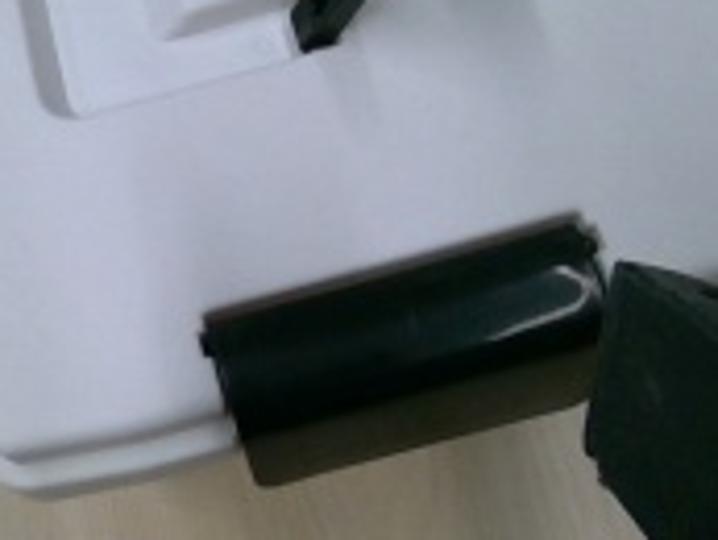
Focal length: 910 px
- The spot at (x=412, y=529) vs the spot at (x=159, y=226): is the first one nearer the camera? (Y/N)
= N
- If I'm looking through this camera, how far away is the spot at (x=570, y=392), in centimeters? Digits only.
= 17.7
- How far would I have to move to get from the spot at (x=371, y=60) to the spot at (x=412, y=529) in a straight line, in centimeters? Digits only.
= 17.1
